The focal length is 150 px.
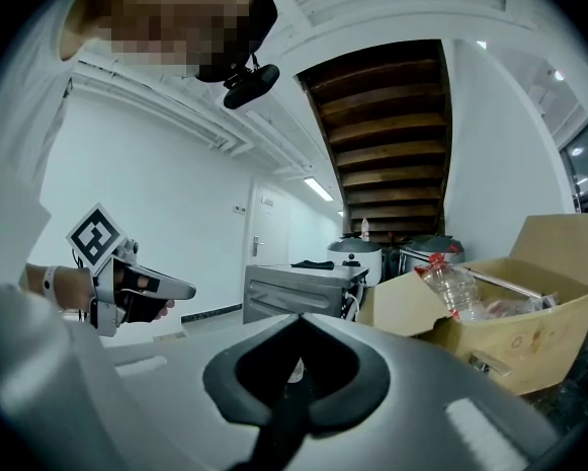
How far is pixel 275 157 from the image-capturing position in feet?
7.53

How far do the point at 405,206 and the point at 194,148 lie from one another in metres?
2.81

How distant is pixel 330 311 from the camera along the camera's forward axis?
49.1 cm

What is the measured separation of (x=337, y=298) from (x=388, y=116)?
1681 millimetres

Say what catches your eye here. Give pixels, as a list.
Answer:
- open cardboard box (543, 333)
- bottle (452, 282)

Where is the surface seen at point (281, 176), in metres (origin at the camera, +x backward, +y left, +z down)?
(-2.918, 0.245, -1.163)

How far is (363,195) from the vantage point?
1.85 meters

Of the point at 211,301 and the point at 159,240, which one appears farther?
the point at 211,301

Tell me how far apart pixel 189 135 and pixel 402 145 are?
243.4 centimetres

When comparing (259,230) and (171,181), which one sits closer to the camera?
(171,181)

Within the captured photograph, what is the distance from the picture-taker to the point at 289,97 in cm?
119.2

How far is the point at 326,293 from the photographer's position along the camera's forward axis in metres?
0.51

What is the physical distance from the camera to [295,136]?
196.3 cm

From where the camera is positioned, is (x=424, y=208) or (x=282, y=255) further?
(x=282, y=255)

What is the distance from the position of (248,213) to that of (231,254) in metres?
0.69

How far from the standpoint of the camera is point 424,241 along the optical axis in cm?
104.0

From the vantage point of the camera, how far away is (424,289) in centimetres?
39.3

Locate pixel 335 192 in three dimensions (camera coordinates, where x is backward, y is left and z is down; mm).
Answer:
(-3875, -1091, -1127)
